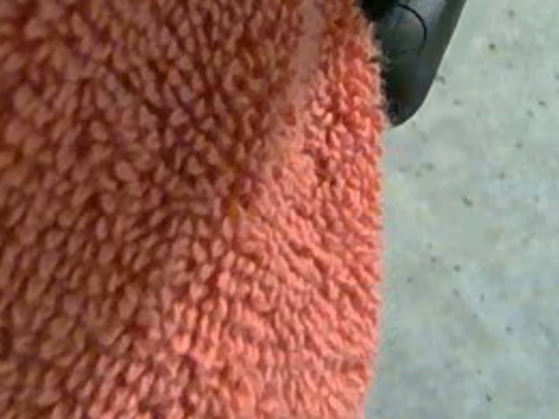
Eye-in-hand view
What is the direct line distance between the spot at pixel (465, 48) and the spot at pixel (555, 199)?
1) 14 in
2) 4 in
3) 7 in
2
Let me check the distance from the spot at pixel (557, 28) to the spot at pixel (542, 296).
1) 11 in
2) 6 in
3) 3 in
2
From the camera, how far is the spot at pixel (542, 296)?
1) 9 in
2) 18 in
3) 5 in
2
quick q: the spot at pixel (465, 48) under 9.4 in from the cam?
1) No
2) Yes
1
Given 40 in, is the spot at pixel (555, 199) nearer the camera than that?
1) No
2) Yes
2
